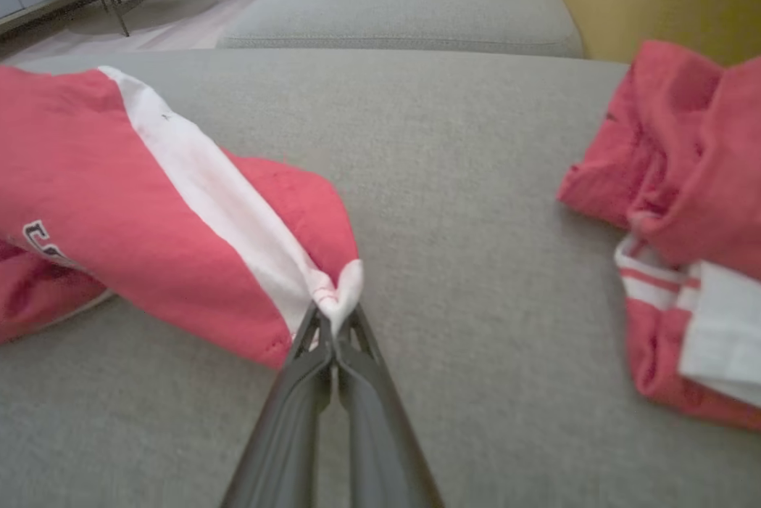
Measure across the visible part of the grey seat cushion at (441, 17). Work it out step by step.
Actual size ≈ 52.8 cm
Edge pixels: (243, 12), (572, 21)
Size in the image = √((572 − 243)² + (21 − 12)²) = 329 px
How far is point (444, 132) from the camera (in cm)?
21.7
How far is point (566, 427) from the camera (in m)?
0.115
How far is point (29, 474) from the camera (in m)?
0.127
